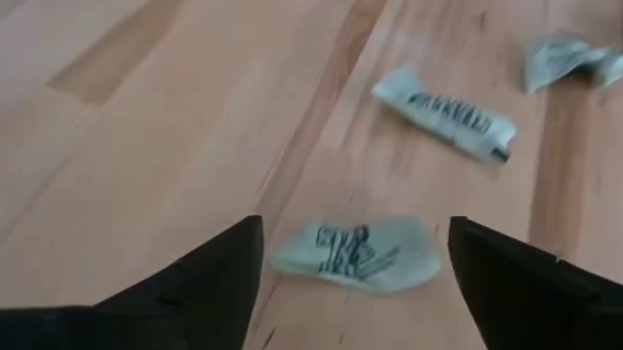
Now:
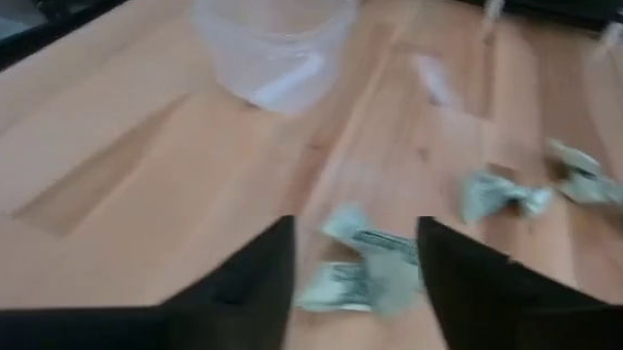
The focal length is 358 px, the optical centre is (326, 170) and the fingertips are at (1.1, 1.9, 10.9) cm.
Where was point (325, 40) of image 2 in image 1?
out of view
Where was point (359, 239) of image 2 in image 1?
[413, 103]
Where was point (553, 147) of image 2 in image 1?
out of view
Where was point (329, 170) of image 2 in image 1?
[376, 35]
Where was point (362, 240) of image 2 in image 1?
[417, 103]
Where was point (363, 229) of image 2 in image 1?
[417, 93]
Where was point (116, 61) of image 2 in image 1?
out of view
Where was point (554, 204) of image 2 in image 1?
out of view
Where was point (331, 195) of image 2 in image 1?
[380, 60]
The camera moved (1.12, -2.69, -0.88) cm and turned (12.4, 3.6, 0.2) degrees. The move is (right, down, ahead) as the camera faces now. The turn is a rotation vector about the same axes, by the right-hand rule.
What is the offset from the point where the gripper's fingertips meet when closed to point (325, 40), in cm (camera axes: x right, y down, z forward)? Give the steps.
Same point in image 1: out of view, so can't triangulate
Estimated depth ≈ 20.1 cm
Right of the camera = (x - centre x) × depth / focal length = (325 - 326) × 20.1 / 358 = -0.1 cm
Down from the camera = (y - centre y) × depth / focal length = (40 - 170) × 20.1 / 358 = -7.3 cm
From the fingertips = (right, down, depth) - fingertips = (-0.1, -7.3, 20.1) - (1.1, 1.9, 10.9) = (-1.2, -9.2, 9.2) cm
Between the fingers? no
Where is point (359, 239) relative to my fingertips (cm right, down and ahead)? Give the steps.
Same point in image 1: (413, 103)
Lens distortion: small
With the camera's turn undone = (413, 103) rotated by (-12.4, -3.6, -0.2) degrees = (388, 181)
Disparity in y = 181 - 239 = -58 px
Pixels from centre = 181 - 170 = 11 px
Depth = (focal length × move down - pixels from centre × move ahead) / disparity = (358 × (-2.69) - 11 × (-0.88)) / (-58) = (-963.02 - (-9.68)) / (-58) = -953.34 / (-58) = 16.4 cm
Right of the camera = (x - centre x) × depth / focal length = (359 - 326) × 16.4 / 358 = 1.5 cm
Down from the camera = (y - centre y) × depth / focal length = (239 - 170) × 16.4 / 358 = 3.2 cm
From the fingertips = (right, down, depth) - fingertips = (1.5, 3.2, 16.4) - (1.1, 1.9, 10.9) = (0.4, 1.3, 5.5) cm
Between the fingers? no
